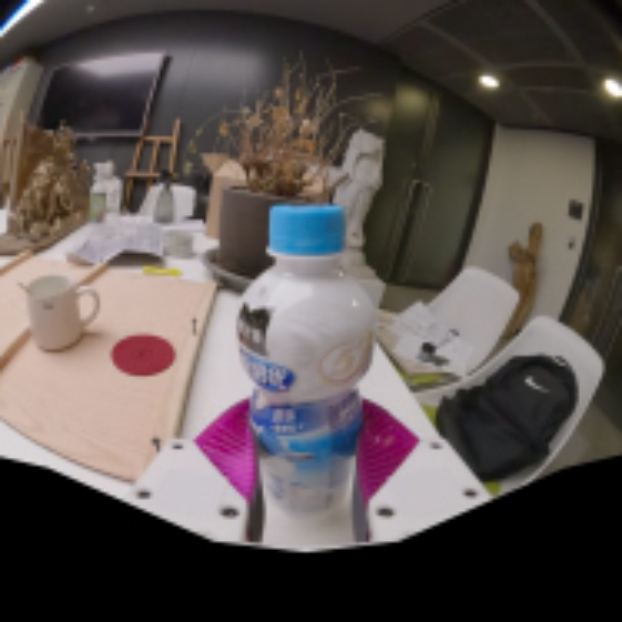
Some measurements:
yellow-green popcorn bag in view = no
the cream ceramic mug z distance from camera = 264 mm
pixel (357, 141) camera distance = 2059 mm
